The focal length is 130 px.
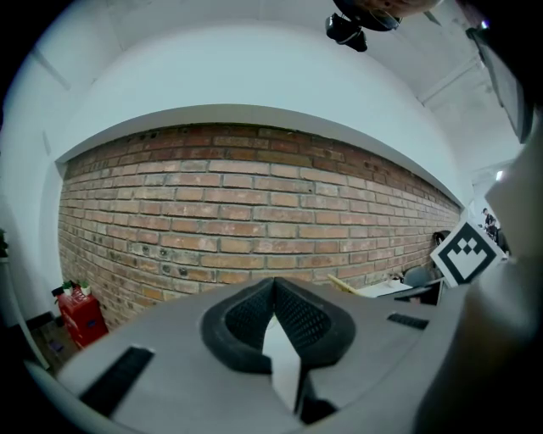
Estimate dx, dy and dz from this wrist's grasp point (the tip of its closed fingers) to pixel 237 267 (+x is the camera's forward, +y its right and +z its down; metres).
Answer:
(0.311, -0.125, 0.127)

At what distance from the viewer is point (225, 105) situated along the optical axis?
12.79 inches

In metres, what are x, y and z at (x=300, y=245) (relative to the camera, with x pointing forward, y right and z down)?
(0.460, 0.108, 0.109)

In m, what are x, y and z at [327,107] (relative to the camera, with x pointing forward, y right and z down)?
(0.367, 0.209, -0.406)

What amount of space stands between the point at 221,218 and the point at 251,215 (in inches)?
4.11

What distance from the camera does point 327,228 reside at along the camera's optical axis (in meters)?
0.481

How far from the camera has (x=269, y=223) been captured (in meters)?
0.452

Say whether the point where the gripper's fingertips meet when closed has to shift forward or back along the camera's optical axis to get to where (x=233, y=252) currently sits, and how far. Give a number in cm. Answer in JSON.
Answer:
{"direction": "forward", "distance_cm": 31.4}

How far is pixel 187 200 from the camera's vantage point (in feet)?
1.359

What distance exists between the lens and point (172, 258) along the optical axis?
0.388 m

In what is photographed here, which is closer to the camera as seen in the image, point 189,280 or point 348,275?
point 189,280

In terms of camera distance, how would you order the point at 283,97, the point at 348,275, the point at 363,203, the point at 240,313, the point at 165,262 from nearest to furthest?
the point at 240,313, the point at 283,97, the point at 165,262, the point at 348,275, the point at 363,203

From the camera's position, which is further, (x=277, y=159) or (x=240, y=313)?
(x=277, y=159)

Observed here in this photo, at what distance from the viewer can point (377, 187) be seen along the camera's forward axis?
544 mm

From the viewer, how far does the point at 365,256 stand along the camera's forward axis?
1.640 ft

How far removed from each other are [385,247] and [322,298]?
731 mm

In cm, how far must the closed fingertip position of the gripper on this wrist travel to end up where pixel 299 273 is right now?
38.9

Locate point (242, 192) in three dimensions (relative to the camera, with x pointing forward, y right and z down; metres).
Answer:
(0.445, -0.104, -0.083)

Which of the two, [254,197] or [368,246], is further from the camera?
[368,246]

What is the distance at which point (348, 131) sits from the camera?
0.407 meters

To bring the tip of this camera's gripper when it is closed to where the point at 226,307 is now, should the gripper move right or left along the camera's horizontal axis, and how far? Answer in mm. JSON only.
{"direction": "left", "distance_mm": 33}

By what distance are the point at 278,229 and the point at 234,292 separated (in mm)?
377

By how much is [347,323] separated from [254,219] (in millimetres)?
412

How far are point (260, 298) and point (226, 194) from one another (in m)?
0.407

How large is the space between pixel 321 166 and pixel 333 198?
0.477 feet

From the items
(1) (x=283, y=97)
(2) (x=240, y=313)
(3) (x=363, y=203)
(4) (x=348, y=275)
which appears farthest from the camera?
(3) (x=363, y=203)

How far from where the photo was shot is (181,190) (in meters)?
0.414
